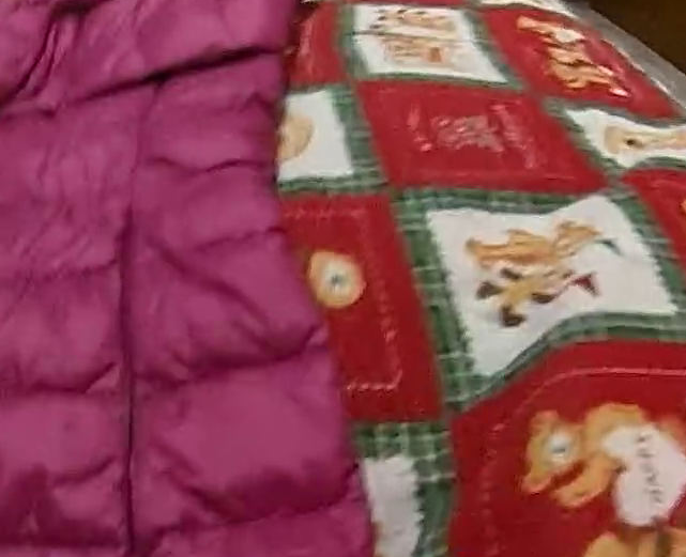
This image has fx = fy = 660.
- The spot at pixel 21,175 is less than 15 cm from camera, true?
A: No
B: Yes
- A
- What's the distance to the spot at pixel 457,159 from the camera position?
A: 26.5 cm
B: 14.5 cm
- A
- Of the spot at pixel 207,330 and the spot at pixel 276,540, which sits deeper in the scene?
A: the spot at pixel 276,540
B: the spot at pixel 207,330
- B
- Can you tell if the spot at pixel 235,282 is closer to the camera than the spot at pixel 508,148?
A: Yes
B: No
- A
